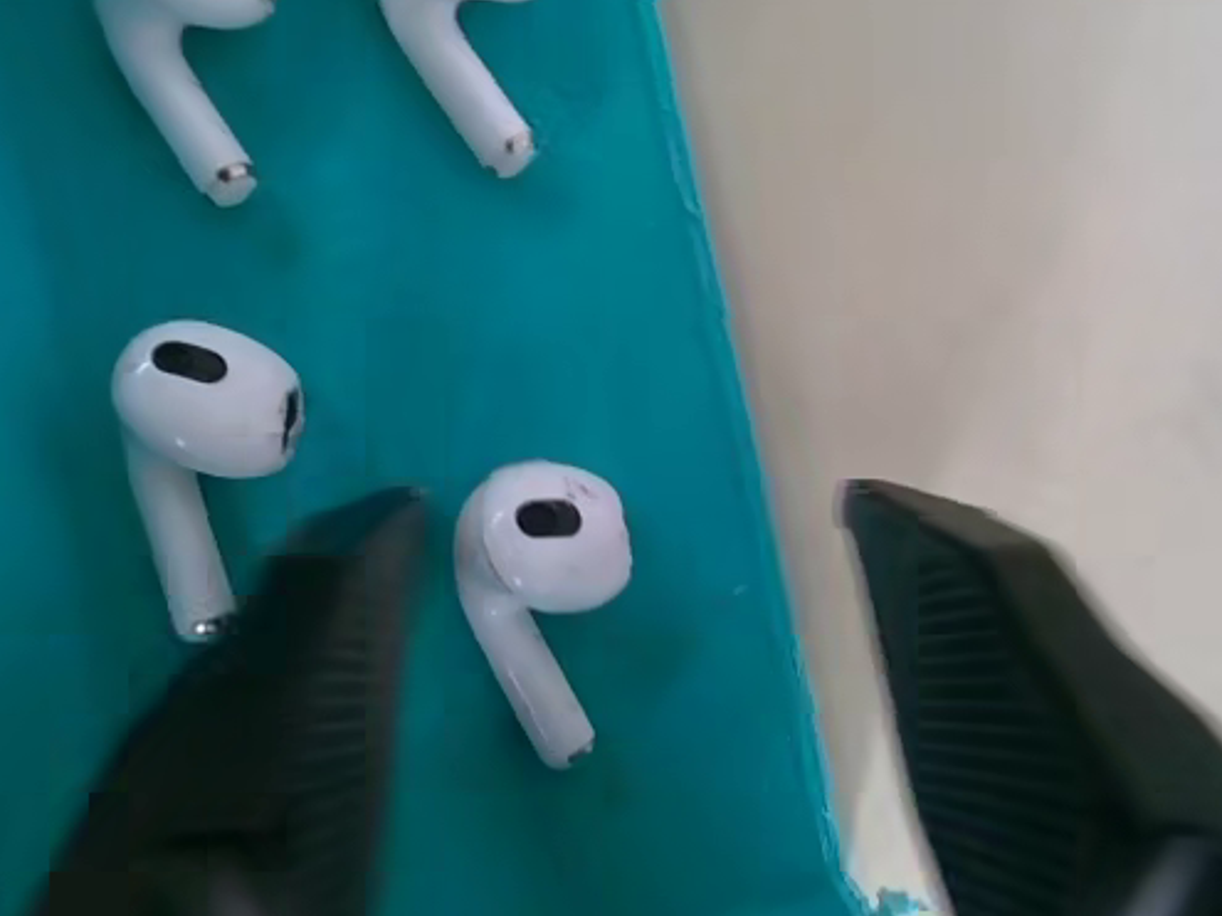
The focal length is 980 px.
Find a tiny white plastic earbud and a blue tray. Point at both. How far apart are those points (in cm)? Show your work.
Tiny white plastic earbud: at (539, 534), depth: about 10.0 cm
Blue tray: at (472, 324), depth: about 11.4 cm
Offset in the image plane: about 2.5 cm
Depth offset = 11.4 - 10.0 = 1.4 cm
Straight-line distance = sqrt(offset in the image plane^2 + depth offset^2) = sqrt(2.5^2 + 1.4^2) = 2.9 cm
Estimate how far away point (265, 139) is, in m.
0.11
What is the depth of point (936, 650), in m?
0.08
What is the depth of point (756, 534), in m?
0.12
